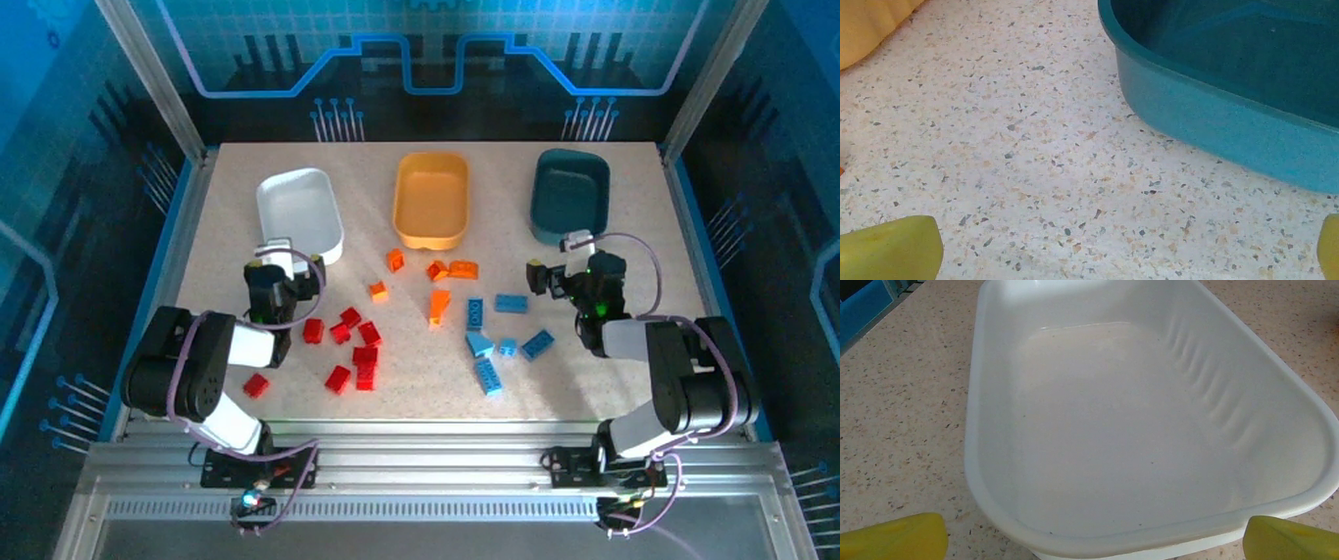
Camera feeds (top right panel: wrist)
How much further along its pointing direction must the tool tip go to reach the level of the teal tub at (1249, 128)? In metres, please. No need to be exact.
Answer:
0.06 m
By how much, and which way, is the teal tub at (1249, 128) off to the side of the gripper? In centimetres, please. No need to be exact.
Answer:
Right 5 cm
